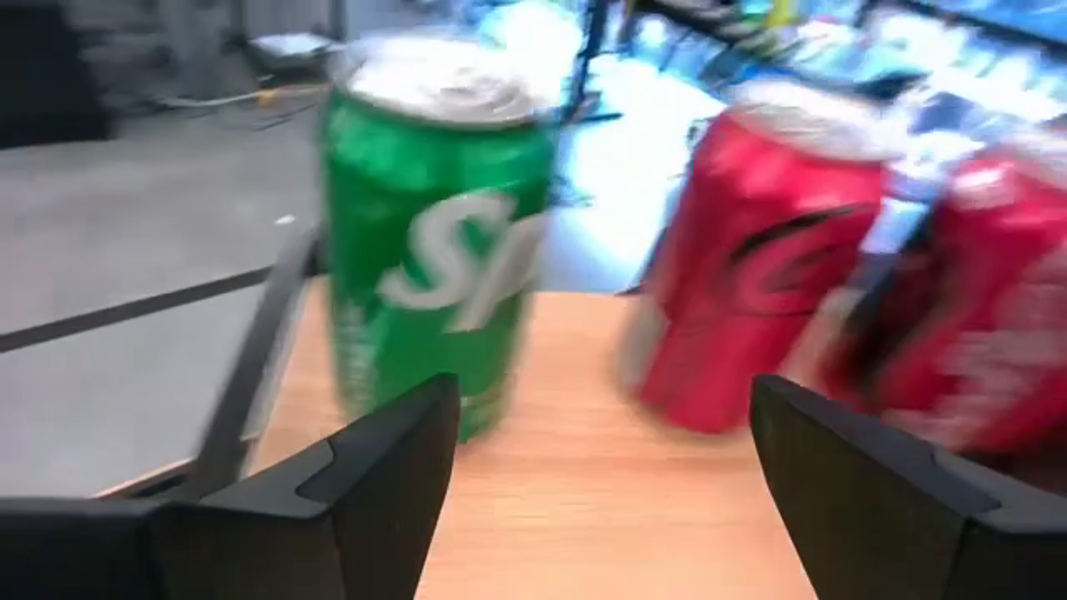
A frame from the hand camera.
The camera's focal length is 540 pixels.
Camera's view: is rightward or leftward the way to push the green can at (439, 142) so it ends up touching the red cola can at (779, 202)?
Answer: Rightward
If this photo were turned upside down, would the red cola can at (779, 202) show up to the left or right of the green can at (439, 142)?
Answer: Left
